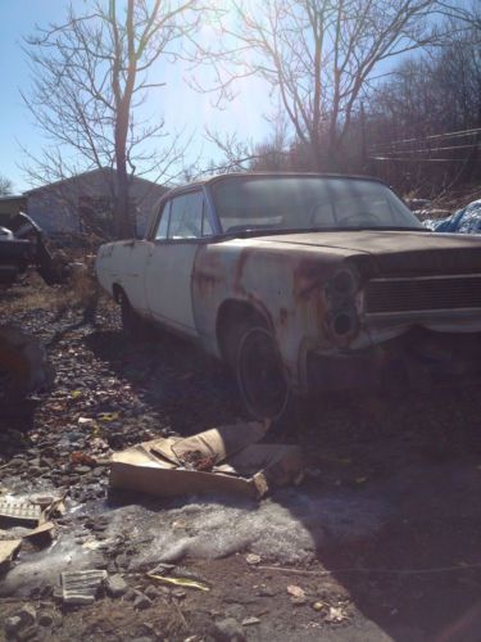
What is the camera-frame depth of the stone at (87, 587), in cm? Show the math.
Edge pixels: (60, 577), (107, 577)
True size parallel to the image plane ≈ 17.5 cm
Size in the image = 107 - 60 = 47 px
Focal length ≈ 630 px
Distance from the camera = focal length · true size / size in the image = 630 · 17.5 / 47 = 234.6 cm
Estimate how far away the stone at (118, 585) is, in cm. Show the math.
Edge pixels: (117, 573), (117, 597)
True size parallel to the image plane ≈ 8.9 cm
Size in the image = 597 - 573 = 24 px
Distance from the camera = focal length · true size / size in the image = 630 · 8.9 / 24 = 233.6 cm
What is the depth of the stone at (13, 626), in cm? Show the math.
Edge pixels: (13, 615), (13, 636)
True size parallel to the image plane ≈ 7.3 cm
Size in the image = 636 - 615 = 21 px
Distance from the camera = focal length · true size / size in the image = 630 · 7.3 / 21 = 219.0 cm
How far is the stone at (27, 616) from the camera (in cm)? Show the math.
Edge pixels: (26, 604), (26, 624)
True size parallel to the image plane ≈ 7.2 cm
Size in the image = 624 - 604 = 20 px
Distance from the camera = focal length · true size / size in the image = 630 · 7.2 / 20 = 226.8 cm
